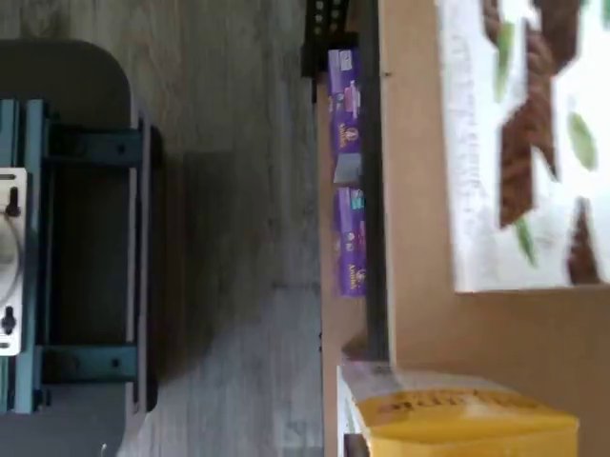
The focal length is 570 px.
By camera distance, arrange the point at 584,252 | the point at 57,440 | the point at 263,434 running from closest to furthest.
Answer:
1. the point at 584,252
2. the point at 57,440
3. the point at 263,434

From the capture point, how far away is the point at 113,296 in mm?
651

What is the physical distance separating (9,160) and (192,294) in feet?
1.435

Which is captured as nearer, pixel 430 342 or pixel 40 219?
pixel 430 342

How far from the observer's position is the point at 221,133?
1020 mm

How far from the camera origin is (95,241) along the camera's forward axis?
65.7cm

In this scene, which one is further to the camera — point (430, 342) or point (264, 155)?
point (264, 155)

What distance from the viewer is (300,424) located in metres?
0.958

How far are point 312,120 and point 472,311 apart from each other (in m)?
0.805

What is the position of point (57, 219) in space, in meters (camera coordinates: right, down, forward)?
(-0.284, -0.022, 0.643)

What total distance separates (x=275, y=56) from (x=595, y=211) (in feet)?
3.181

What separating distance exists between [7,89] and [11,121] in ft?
0.313

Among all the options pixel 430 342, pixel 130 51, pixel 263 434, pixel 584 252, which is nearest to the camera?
pixel 584 252

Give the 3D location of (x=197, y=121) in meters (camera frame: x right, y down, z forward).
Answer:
(-0.205, -0.209, 1.022)

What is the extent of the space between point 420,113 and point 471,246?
0.246ft

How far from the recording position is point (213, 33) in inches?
41.11

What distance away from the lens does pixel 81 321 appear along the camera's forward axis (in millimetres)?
646

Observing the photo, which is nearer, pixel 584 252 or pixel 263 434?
pixel 584 252

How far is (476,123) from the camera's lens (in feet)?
0.722

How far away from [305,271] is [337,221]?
264 mm

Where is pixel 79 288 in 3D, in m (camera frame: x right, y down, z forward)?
(-0.263, 0.055, 0.651)

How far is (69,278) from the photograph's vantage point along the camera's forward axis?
2.137 ft

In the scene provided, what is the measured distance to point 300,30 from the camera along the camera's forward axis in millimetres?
1050
